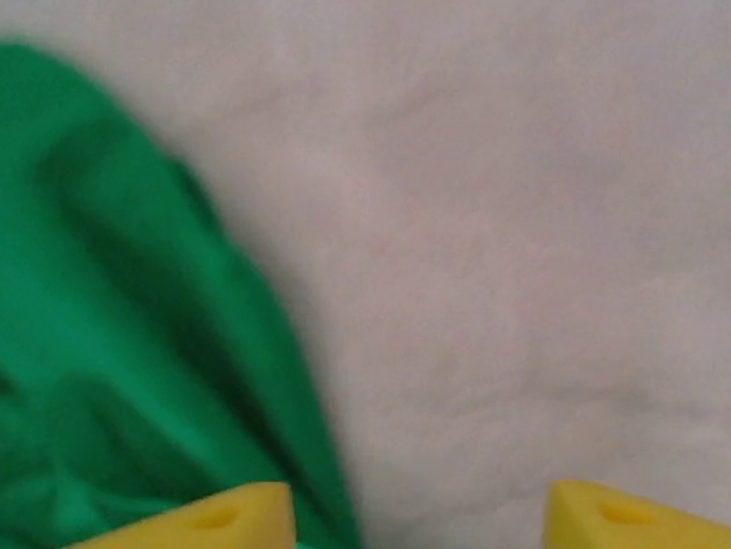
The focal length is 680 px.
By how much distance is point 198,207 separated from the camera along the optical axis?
264 millimetres

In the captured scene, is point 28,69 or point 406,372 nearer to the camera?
point 406,372

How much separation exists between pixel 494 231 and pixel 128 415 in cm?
14.5

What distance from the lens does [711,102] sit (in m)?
0.21

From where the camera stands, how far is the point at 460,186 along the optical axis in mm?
238

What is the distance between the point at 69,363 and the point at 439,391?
136 millimetres

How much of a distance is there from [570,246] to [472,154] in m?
0.05

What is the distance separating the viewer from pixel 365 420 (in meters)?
0.23

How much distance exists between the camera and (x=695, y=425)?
199 millimetres

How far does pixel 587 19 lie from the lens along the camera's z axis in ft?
0.77

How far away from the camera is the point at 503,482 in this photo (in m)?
0.21

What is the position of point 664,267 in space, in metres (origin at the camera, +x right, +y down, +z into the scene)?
(0.096, -0.002, 0.210)

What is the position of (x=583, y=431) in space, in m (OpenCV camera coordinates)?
(0.069, 0.049, 0.209)

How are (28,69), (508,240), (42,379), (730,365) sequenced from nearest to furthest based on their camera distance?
1. (730,365)
2. (508,240)
3. (42,379)
4. (28,69)

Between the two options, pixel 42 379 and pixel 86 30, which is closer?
pixel 42 379

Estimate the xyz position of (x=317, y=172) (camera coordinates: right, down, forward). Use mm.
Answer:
(-18, -39, 258)

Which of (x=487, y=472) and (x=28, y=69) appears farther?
(x=28, y=69)

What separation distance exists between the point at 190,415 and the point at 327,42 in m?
0.15

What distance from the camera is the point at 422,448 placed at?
0.739 feet

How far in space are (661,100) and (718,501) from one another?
128mm

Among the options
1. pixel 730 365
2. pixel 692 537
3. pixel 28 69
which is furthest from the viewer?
pixel 28 69

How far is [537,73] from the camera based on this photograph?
23.6cm

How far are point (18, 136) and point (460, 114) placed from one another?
0.585 feet
